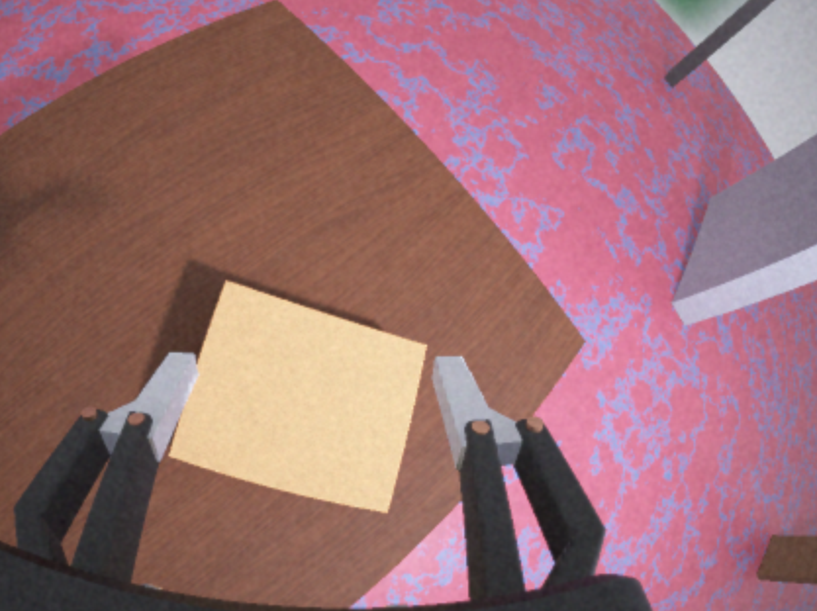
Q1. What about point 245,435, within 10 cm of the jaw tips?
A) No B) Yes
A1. A)

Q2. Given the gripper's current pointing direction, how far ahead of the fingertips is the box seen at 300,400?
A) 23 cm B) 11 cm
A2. B)

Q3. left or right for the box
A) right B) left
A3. B)

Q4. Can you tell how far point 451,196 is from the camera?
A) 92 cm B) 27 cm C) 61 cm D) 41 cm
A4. D)

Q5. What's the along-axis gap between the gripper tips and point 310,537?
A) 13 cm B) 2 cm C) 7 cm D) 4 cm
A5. C)

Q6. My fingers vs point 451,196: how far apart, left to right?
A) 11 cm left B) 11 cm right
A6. B)

